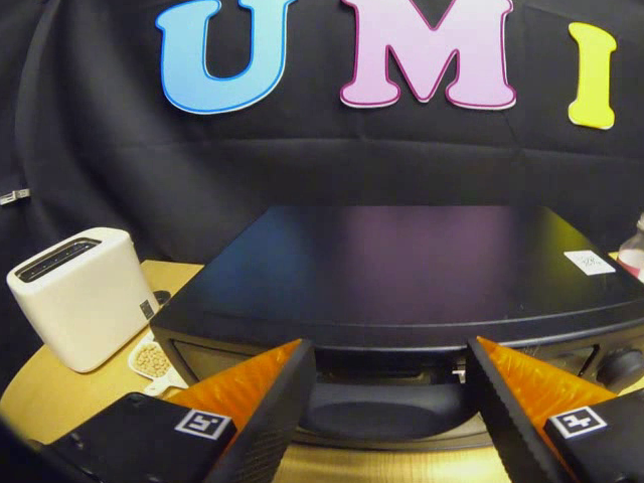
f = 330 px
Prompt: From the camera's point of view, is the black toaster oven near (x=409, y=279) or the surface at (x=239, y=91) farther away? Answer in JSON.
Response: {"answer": "surface at (x=239, y=91)"}

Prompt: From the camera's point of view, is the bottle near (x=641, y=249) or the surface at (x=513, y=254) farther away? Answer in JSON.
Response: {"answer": "bottle near (x=641, y=249)"}

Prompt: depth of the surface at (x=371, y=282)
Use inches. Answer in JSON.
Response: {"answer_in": 8.2}

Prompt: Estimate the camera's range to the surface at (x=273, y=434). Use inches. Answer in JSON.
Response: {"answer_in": 3.5}

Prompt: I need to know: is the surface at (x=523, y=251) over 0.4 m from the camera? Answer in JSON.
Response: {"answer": false}

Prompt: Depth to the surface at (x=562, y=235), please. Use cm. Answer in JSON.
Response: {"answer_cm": 23.5}

